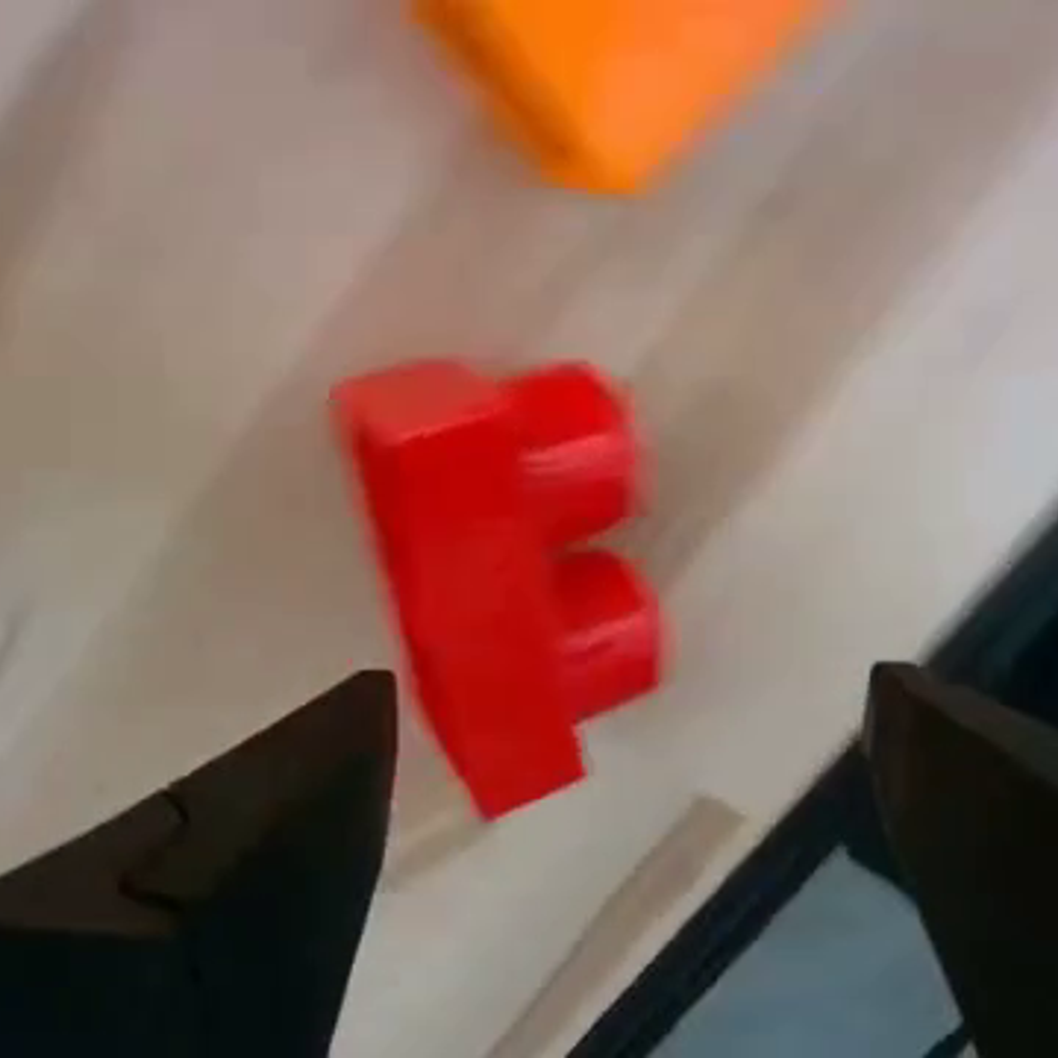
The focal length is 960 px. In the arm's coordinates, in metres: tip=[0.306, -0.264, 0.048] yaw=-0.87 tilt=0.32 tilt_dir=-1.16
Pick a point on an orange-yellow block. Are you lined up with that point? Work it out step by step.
Orange-yellow block: pixel (609, 74)
Where the gripper would land: (562, 596)
Error right in the picture ≈ 0.006 m
Error up in the picture ≈ 0.066 m
Picture right, in the arm's axes = (cos(yaw), sin(yaw)) = (cos(-0.87), sin(-0.87)) = (0.645, -0.764)
Picture up, in the arm's axes = (-sin(yaw), cos(yaw)) = (0.764, 0.645)
Move = error right · picture right + error up · picture up = 0.006 · (0.645, -0.764) + 0.066 · (0.764, 0.645) = (0.054, 0.038) m
Target = tip + move = (0.306, -0.264) + (0.054, 0.038) = (0.360, -0.226) m
Length of the move = √(0.054² + 0.038²) = 0.066 m
Lined up (within 0.02 m)? 0.066 ≥ 0.02, so no
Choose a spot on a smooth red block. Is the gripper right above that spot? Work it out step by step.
Smooth red block: pixel (498, 459)
Where the gripper would land: (562, 596)
Error right in the picture ≈ -0.008 m
Error up in the picture ≈ 0.021 m
Picture right, in the arm's axes = (cos(yaw), sin(yaw)) = (cos(-0.87), sin(-0.87)) = (0.645, -0.764)
Picture up, in the arm's axes = (-sin(yaw), cos(yaw)) = (0.764, 0.645)
Move = error right · picture right + error up · picture up = -0.008 · (0.645, -0.764) + 0.021 · (0.764, 0.645) = (0.011, 0.020) m
Target = tip + move = (0.306, -0.264) + (0.011, 0.020) = (0.317, -0.244) m
Length of the move = √(0.011² + 0.020²) = 0.023 m
Lined up (within 0.02 m)? 0.023 ≥ 0.02, so no
